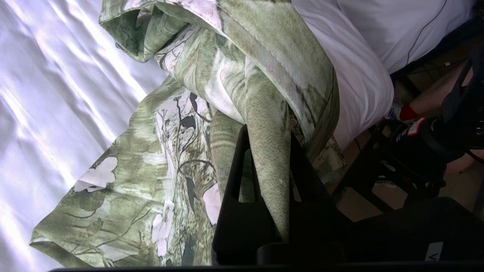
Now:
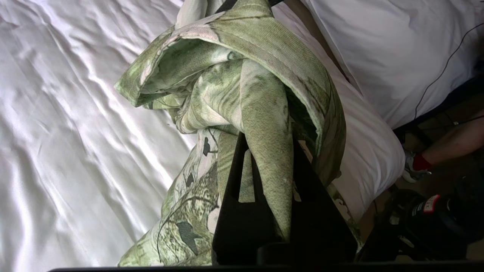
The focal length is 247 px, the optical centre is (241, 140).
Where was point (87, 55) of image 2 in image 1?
out of view
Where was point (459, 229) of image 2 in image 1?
[440, 148]
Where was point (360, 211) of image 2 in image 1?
[346, 140]
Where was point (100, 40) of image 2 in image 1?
out of view
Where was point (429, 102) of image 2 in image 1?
[422, 47]
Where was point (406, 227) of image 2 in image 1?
[389, 152]
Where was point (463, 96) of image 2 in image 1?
[458, 40]
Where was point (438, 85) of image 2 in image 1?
[433, 27]
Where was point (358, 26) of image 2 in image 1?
out of view
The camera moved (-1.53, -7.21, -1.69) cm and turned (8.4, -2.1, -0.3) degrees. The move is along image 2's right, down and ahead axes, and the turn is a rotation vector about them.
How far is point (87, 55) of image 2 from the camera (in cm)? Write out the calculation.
In image 1: out of view, so can't triangulate
Depth ≈ 40.6 cm
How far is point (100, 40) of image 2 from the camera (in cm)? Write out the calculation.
In image 1: out of view, so can't triangulate
Depth ≈ 42.4 cm
